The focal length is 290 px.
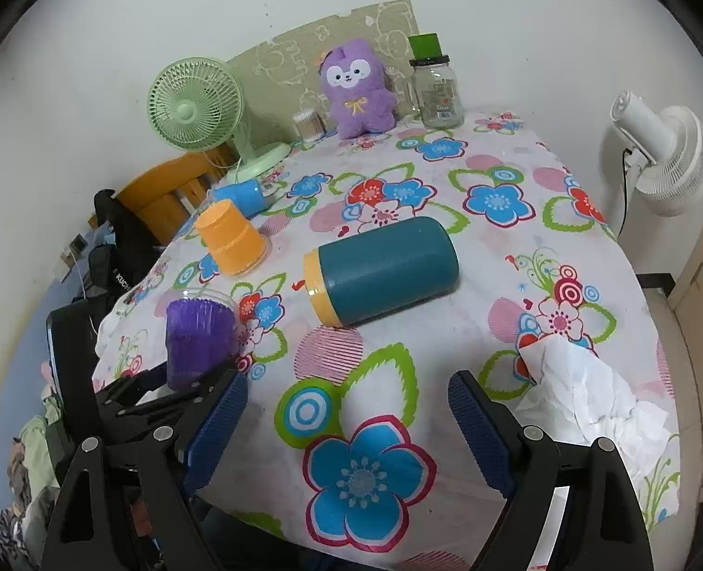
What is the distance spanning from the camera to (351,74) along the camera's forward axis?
448 millimetres

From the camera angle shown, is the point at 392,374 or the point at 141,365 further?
the point at 141,365

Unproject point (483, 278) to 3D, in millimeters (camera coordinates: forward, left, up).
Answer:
(218, -109, 6)

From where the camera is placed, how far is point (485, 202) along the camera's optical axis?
0.279 meters

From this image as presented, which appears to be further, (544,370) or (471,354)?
(471,354)

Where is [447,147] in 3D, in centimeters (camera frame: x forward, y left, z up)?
(39.0, -14.8, 21.4)

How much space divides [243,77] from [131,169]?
22.77 inches

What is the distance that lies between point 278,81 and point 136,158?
1.958ft

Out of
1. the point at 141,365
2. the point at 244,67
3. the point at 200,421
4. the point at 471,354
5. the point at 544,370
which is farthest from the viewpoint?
the point at 244,67

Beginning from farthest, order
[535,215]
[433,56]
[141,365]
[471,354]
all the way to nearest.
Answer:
[433,56] > [141,365] > [535,215] > [471,354]

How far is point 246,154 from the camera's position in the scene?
58.5 cm

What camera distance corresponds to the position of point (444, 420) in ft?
0.518

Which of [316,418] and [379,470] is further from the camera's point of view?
[316,418]

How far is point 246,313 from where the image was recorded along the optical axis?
282 millimetres

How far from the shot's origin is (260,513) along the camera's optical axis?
0.144 metres

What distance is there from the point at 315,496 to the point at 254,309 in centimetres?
19.2

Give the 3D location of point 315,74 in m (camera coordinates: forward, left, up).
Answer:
(0.518, 0.079, 0.481)

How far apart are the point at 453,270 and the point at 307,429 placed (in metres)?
0.152

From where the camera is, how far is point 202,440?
68mm

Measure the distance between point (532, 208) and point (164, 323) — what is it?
46.9 centimetres

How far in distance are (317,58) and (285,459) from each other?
0.705 m

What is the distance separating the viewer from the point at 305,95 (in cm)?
56.2

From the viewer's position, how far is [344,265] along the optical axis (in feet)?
0.646
